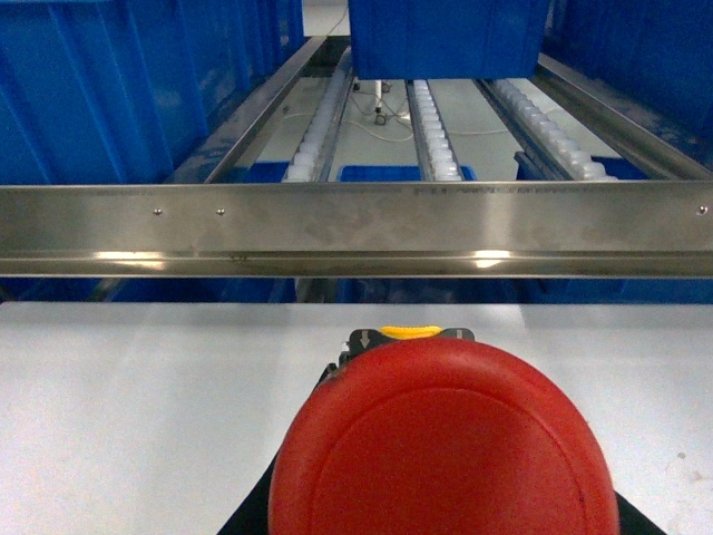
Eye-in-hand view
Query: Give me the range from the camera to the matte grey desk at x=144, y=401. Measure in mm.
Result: 434 millimeters or so.
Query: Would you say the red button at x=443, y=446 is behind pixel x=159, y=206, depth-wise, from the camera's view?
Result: nope
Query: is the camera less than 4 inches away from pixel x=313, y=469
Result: yep
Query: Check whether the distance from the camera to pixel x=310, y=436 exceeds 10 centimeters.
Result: nope
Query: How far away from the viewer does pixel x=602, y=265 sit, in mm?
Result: Close to 418 millimeters.
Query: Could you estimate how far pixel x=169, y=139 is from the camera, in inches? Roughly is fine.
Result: I'd say 16 inches.
